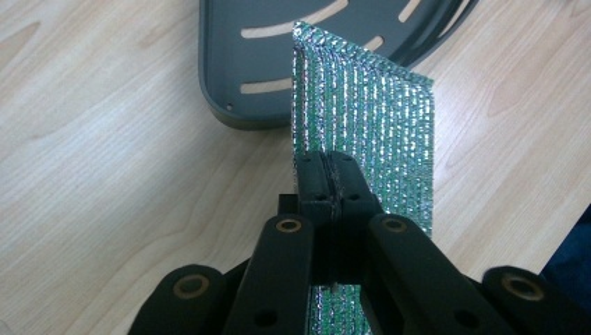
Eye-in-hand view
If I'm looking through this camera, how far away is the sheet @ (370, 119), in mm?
149 mm
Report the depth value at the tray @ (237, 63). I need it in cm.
21.5 cm
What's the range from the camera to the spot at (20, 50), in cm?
19.4 cm
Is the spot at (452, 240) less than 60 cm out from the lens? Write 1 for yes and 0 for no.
1
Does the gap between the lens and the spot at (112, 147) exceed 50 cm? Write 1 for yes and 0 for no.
0
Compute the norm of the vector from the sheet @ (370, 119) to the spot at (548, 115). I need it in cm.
21.6 cm
